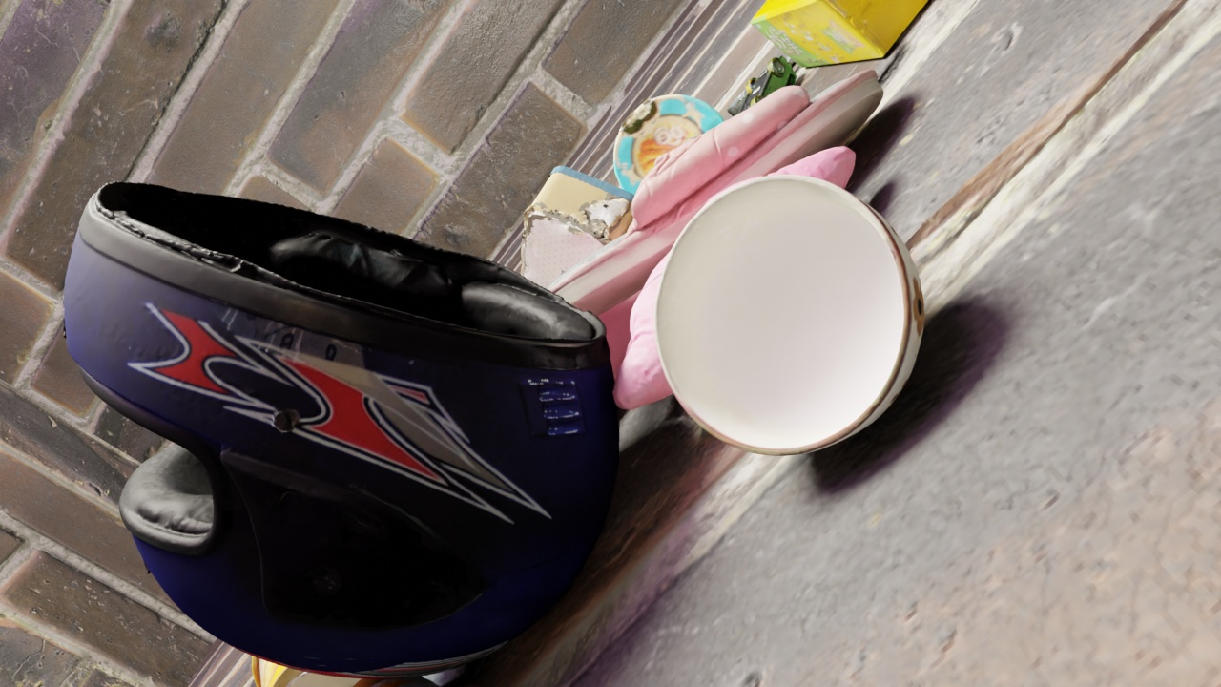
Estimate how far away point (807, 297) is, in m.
0.343
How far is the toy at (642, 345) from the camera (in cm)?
51.1
